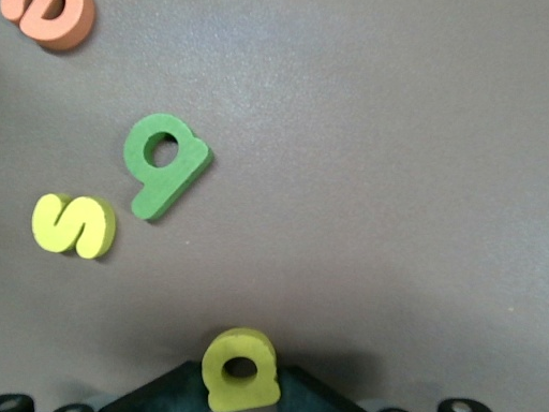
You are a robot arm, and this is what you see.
How far away does the surface at (x=461, y=314) sit from the point where this was shot? Report lengths in cm. Reply in plain English.
The surface at (x=461, y=314) has a depth from the camera of 14 cm.
Estimate the true distance between the surface at (x=492, y=200) and the surface at (x=68, y=61). Report lengths in cm. Reply in plain English.
As the crow flies, the surface at (x=492, y=200) to the surface at (x=68, y=61) is 15 cm.
Is the separation between the surface at (x=267, y=252) and the camera under 20 cm? Reply YES or NO.
YES.
Range to the surface at (x=283, y=262)? Report lengths in cm. Reply in plain English.
The surface at (x=283, y=262) lies at roughly 14 cm from the camera.
Tell me the distance from the viewpoint to the surface at (x=492, y=200). Report lengths in cm. Reply in plain English.
The distance between the lens and the surface at (x=492, y=200) is 14 cm.
how far away is the surface at (x=461, y=314) from the surface at (x=283, y=262)
Report lengths in cm. Reply in plain English.
The 3D distance between the surface at (x=283, y=262) and the surface at (x=461, y=314) comes to 6 cm.
